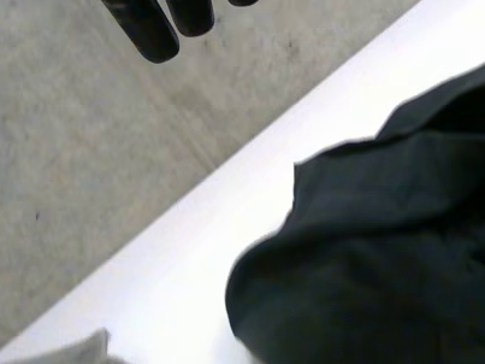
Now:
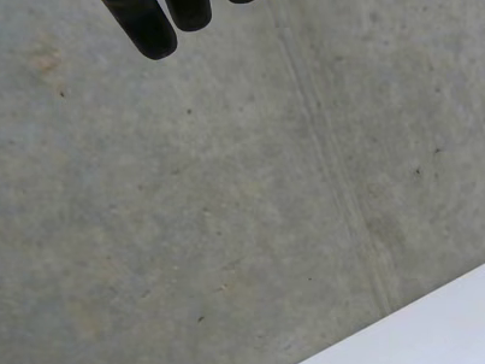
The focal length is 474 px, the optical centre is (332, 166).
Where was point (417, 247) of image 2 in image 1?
[224, 109]
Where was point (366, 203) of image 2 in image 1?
[164, 80]
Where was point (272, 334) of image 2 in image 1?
[112, 212]
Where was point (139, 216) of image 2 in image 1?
out of view
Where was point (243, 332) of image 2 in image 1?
[83, 216]
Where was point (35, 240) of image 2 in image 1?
out of view
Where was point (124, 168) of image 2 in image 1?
out of view
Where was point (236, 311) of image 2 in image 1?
[70, 201]
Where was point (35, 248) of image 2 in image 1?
out of view
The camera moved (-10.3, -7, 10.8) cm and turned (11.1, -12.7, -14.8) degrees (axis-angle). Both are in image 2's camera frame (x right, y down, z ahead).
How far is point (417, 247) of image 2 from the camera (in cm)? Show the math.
Match in image 1: (224, 109)
Lens distortion: small
Corrected for the turn = (224, 109) rotated by (-11.1, 12.7, 14.8) degrees = (336, 189)
Shift in x = 336 - 417 = -81 px
Pixels from centre = 336 - 332 = 4 px
Depth = (focal length * move right - pixels from centre * move ahead) / shift = (474 * (-10.3) - 4 * 10.8) / (-81) = (-4882.2 - 43.2) / (-81) = -4925.4 / (-81) = 60.8 cm
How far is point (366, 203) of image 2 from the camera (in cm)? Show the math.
Match in image 1: (164, 80)
Lens distortion: small
Corrected for the turn = (164, 80) rotated by (-11.1, 12.7, 14.8) degrees = (291, 150)
Shift in x = 291 - 366 = -75 px
Pixels from centre = 291 - 332 = -41 px
Depth = (focal length * move right - pixels from centre * move ahead) / shift = (474 * (-10.3) - (-41) * 10.8) / (-75) = (-4882.2 - (-442.8)) / (-75) = -4439.4 / (-75) = 59.2 cm
